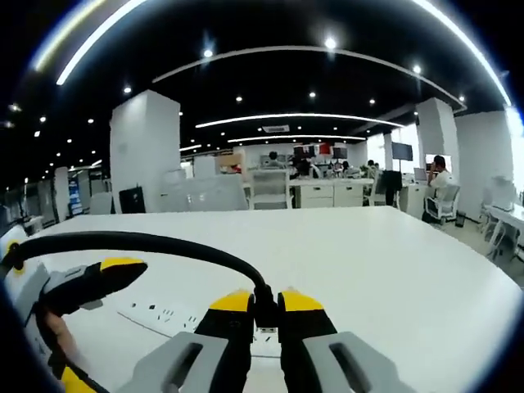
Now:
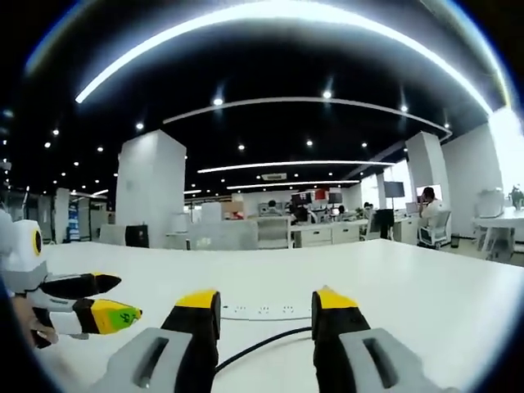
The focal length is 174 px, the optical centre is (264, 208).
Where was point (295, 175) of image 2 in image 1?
[299, 128]
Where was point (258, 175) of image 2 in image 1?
[259, 127]
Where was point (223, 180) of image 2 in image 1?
[223, 133]
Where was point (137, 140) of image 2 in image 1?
[126, 104]
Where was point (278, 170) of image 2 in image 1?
[280, 122]
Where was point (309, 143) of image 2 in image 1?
[312, 95]
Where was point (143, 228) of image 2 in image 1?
[138, 191]
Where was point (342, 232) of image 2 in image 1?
[345, 189]
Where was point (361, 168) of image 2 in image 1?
[368, 125]
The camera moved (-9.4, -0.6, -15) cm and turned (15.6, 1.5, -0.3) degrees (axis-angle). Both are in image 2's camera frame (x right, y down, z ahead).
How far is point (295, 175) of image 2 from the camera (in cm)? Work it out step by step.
Match in image 1: (299, 128)
Lens distortion: too large to triangulate
Depth ≈ 489.9 cm
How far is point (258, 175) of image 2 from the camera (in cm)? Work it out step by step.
Match in image 1: (259, 127)
Lens distortion: too large to triangulate
Depth ≈ 487.4 cm
